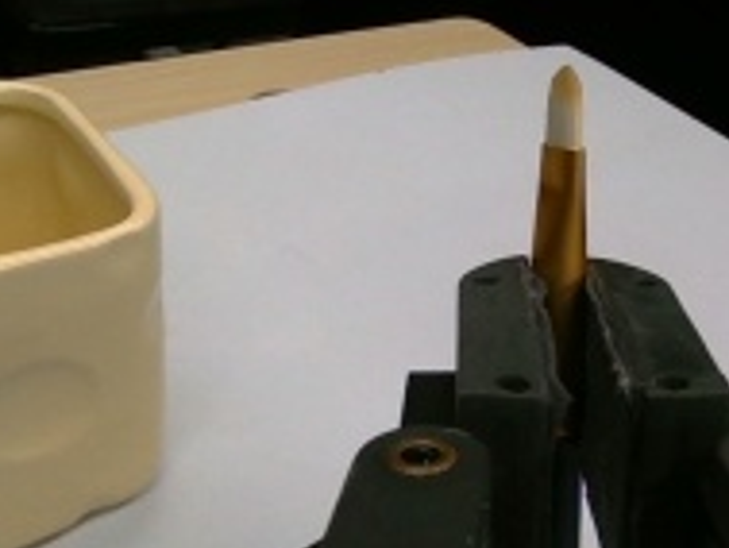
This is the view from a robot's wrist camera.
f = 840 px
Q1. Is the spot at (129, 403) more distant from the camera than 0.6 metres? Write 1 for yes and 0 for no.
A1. 0

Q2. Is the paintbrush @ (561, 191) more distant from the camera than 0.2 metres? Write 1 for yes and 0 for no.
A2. 0

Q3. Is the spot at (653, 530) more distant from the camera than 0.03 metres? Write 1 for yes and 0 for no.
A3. 1

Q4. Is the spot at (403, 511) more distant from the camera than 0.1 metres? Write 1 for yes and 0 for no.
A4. 0

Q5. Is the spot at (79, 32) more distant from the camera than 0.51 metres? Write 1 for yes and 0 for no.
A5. 1

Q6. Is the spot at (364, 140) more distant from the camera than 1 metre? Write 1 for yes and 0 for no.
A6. 0

